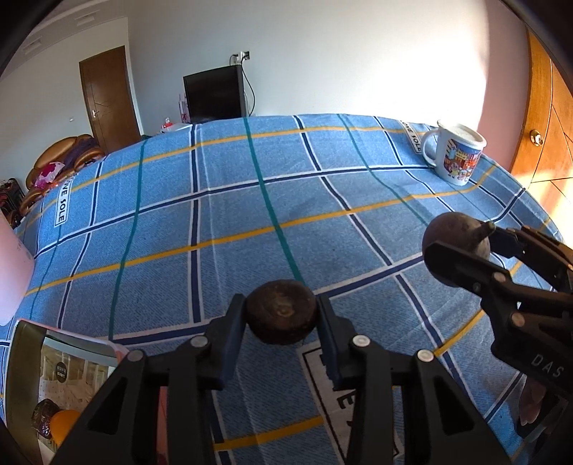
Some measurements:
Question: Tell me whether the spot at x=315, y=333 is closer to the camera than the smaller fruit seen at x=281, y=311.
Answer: No.

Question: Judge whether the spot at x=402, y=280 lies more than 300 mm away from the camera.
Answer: No.

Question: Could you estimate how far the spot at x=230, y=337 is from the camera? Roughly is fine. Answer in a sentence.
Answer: The distance between the lens and the spot at x=230, y=337 is 82 mm.

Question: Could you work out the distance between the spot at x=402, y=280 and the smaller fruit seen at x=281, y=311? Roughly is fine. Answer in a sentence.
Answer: The real-world distance between the spot at x=402, y=280 and the smaller fruit seen at x=281, y=311 is approximately 111 mm.

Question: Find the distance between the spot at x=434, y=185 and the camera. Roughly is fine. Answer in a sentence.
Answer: The spot at x=434, y=185 is at a depth of 266 mm.

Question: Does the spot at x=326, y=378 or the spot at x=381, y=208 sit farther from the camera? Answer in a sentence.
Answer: As for the spot at x=326, y=378 and the spot at x=381, y=208, the farther away is the spot at x=381, y=208.

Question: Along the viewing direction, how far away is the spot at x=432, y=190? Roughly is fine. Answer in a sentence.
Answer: The distance between the lens and the spot at x=432, y=190 is 255 mm.

